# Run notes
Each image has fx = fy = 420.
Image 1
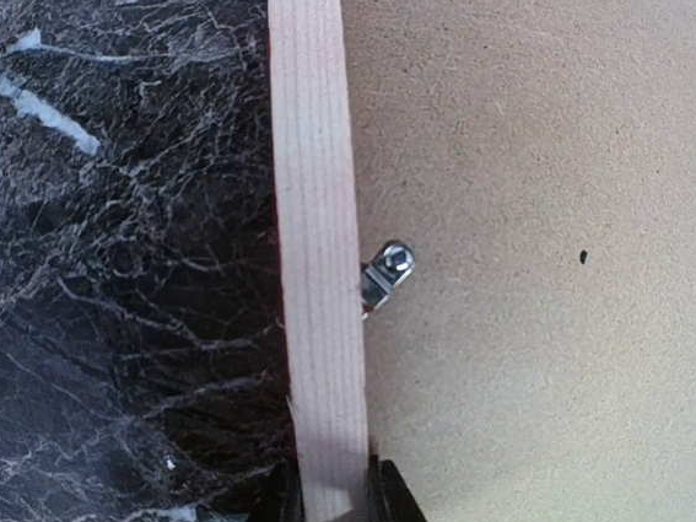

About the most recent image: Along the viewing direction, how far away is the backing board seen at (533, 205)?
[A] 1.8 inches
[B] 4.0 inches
B
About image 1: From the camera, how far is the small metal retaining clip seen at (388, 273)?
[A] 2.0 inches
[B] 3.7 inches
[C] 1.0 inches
B
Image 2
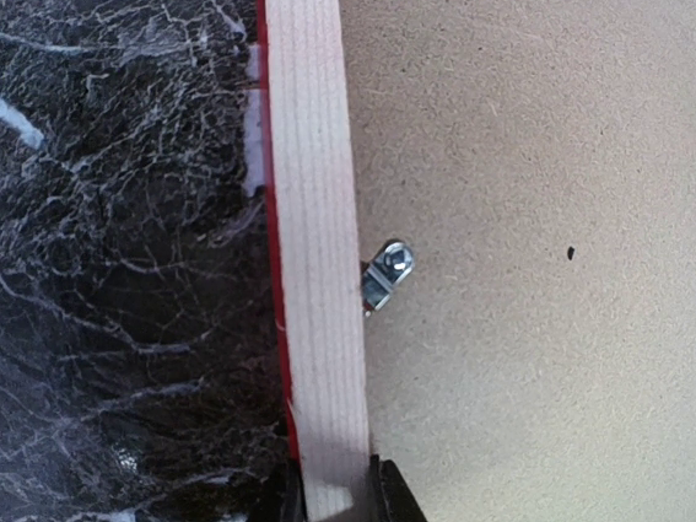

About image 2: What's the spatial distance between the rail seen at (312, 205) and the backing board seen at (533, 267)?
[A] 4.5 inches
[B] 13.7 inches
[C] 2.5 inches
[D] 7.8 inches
C
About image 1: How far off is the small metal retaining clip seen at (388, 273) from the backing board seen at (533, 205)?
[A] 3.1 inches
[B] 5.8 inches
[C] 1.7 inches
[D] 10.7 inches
C
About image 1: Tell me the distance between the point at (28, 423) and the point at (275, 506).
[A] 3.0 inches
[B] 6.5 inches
A
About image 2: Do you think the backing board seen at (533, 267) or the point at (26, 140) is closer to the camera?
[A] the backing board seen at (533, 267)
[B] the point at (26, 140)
B
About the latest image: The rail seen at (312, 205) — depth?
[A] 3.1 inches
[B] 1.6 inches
A
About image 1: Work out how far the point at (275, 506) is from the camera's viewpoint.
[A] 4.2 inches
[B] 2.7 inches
B
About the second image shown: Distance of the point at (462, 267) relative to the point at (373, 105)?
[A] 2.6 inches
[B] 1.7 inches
B
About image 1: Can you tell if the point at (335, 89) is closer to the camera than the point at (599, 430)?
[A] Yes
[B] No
A
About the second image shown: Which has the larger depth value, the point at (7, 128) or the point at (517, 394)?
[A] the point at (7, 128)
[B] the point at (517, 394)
B
